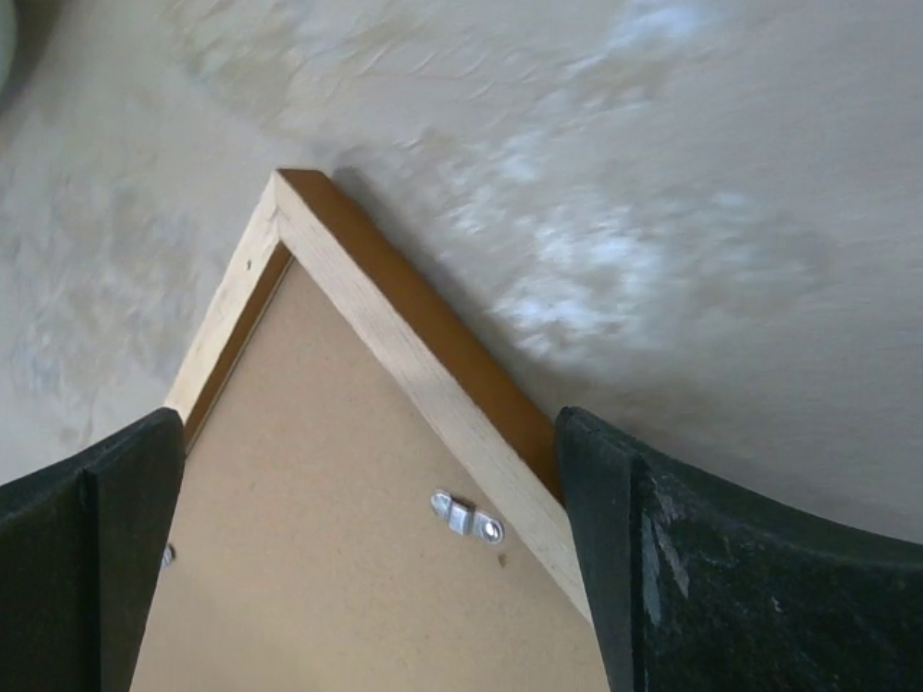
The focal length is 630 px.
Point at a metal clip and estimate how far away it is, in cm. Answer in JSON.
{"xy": [472, 522], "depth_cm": 18.2}
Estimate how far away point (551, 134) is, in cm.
15.1
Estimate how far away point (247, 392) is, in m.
0.24
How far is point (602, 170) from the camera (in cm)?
14.4
